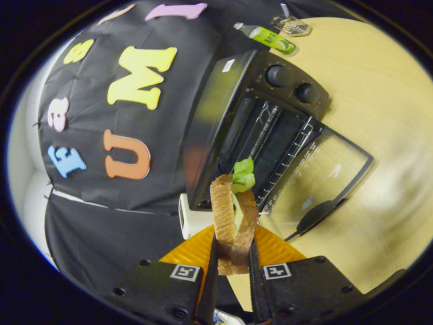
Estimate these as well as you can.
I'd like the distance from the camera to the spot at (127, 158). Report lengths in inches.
27.7 inches
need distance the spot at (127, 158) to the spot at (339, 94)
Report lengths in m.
0.881 metres
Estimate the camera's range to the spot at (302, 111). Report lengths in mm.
211 millimetres
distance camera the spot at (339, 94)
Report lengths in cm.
18.4 centimetres
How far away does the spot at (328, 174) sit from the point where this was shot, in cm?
20.8 centimetres
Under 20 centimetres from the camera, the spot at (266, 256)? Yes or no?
yes
